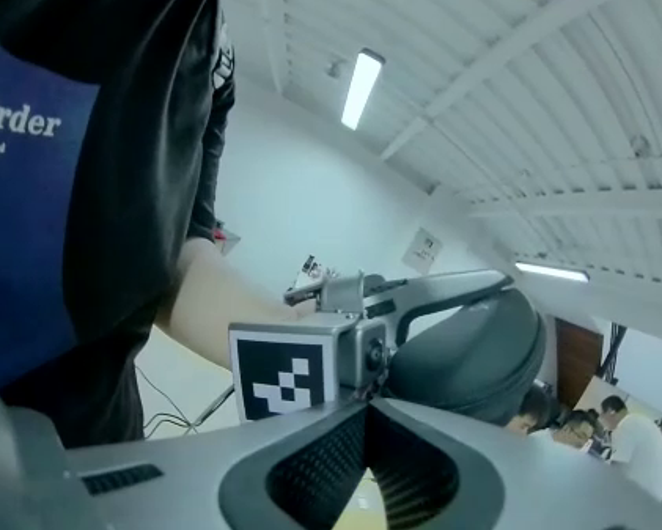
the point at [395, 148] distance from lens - 108.0 inches.
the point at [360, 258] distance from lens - 131.0 inches.
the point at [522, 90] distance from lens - 45.2 inches.
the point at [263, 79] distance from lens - 116.9 inches.
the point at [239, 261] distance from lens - 126.8 inches.
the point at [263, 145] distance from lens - 122.3 inches.
